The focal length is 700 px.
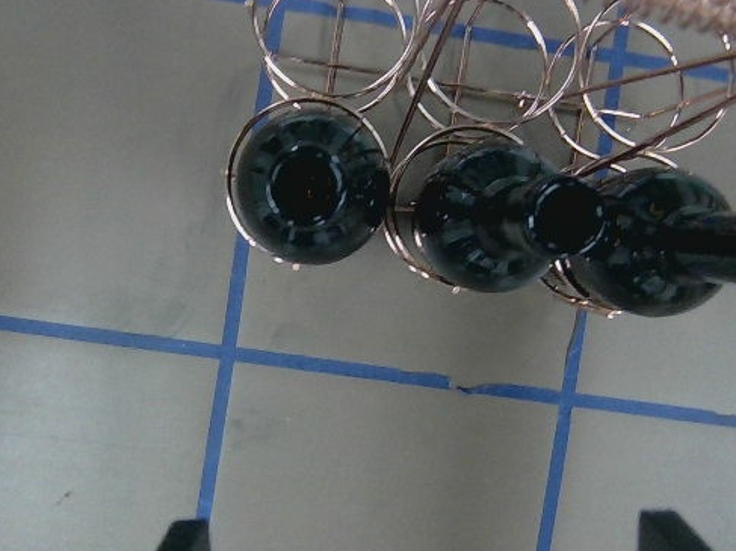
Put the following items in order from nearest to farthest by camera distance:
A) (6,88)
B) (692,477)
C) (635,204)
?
(635,204), (6,88), (692,477)

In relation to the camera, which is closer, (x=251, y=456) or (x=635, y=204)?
(x=635, y=204)

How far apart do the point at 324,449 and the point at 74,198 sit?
0.238 metres

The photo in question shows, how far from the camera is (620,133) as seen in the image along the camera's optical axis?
1.571ft

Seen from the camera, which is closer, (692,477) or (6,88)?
(6,88)

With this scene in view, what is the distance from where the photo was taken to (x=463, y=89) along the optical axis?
18.52 inches

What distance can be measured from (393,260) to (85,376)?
222mm

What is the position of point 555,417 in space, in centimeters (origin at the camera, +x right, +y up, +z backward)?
(13.1, -9.9, -48.7)

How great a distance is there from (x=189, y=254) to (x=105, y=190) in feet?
0.228

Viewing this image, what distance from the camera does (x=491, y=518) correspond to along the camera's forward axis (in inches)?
19.21

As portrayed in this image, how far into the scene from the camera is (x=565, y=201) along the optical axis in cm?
22.8

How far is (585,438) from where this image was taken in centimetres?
48.8

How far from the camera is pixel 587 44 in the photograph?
1.548 feet

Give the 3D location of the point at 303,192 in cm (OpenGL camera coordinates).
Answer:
(-2.1, 2.6, -22.1)

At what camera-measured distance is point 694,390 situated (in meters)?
0.490

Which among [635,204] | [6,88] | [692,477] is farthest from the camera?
[692,477]

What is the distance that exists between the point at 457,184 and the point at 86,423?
312mm

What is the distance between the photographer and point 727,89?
47.9 cm

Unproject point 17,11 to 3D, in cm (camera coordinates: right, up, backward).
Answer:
(-23.0, 17.4, -45.7)

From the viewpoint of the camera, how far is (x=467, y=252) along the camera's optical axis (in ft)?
1.021

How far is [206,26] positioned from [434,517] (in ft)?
1.208

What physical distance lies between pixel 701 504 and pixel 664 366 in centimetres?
10.4

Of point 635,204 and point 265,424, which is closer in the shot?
point 635,204
